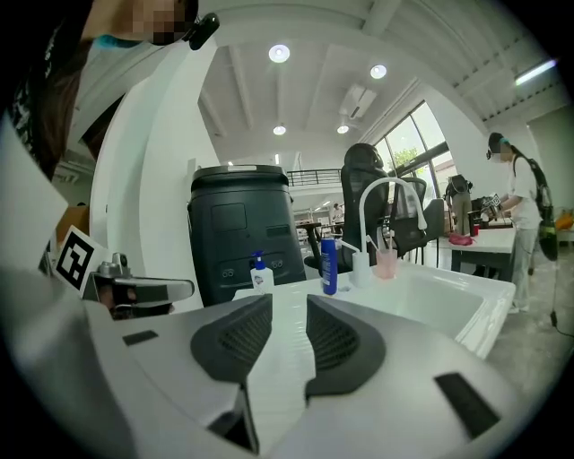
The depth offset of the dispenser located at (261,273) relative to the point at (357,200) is -295 millimeters.
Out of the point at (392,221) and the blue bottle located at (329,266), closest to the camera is the blue bottle located at (329,266).
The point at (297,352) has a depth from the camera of 218 millimeters.
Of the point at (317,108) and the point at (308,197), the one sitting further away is the point at (308,197).
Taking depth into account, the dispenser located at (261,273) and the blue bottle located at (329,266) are 207 millimeters apart.
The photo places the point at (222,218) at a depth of 580 millimeters.
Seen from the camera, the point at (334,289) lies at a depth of 401 millimeters.
